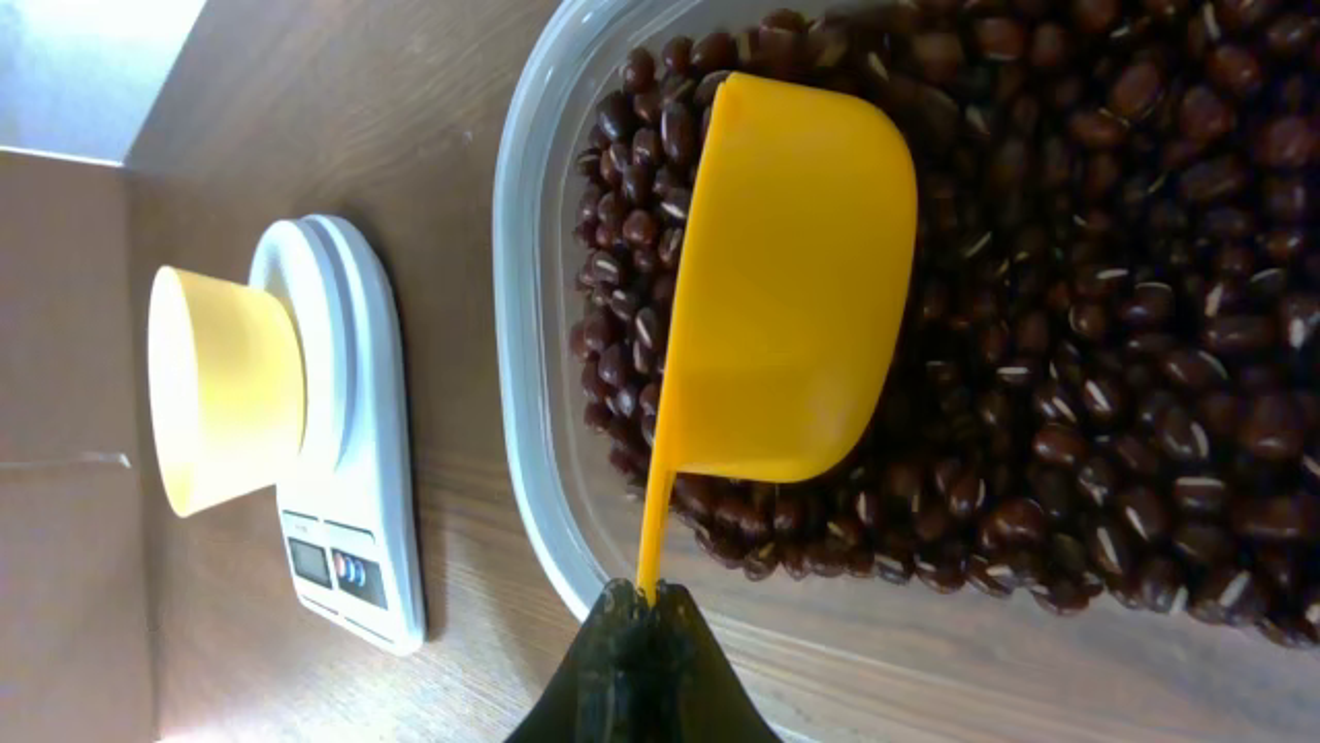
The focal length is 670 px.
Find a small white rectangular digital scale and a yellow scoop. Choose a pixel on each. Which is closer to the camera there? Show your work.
Small white rectangular digital scale: pixel (345, 492), depth ≈ 32.8 cm
Yellow scoop: pixel (795, 269), depth ≈ 9.4 cm
Compare the depths: 9.4 < 32.8
Closer to the camera: yellow scoop
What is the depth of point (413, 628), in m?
0.313
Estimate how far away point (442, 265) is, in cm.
30.1
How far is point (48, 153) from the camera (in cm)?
86.4
